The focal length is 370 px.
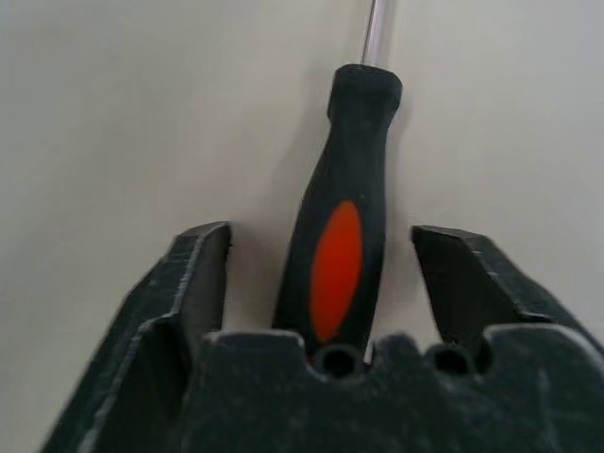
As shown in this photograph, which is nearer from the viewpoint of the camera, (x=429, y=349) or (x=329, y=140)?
(x=429, y=349)

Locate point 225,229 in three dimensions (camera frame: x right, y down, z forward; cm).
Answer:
(-2.0, 0.1, 10.1)

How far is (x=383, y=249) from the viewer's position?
0.324ft

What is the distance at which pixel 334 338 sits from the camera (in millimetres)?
86

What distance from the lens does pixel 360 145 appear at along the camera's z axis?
10.4 centimetres

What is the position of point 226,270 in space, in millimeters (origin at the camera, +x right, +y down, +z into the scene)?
(-19, 12, 100)

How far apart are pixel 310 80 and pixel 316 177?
0.038 m

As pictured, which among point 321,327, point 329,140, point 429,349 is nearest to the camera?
point 429,349

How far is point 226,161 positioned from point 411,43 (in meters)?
0.077

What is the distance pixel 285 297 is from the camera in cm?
9.4

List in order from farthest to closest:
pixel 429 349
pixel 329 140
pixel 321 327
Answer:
pixel 329 140 > pixel 321 327 > pixel 429 349

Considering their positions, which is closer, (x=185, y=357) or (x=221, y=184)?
(x=185, y=357)

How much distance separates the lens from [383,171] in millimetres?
106

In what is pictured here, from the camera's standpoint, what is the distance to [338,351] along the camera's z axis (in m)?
0.061

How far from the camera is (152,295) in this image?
63 millimetres

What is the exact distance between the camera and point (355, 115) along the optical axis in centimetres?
10.7

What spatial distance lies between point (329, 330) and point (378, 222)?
31 millimetres

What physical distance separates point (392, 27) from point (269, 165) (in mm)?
69

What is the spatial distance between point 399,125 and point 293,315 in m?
0.069

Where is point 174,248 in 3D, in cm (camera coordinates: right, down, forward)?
(-2.6, 0.5, 7.7)

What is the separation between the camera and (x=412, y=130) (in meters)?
0.117

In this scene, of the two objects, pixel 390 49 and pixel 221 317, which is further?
pixel 390 49

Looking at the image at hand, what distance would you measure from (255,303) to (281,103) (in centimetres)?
6.4
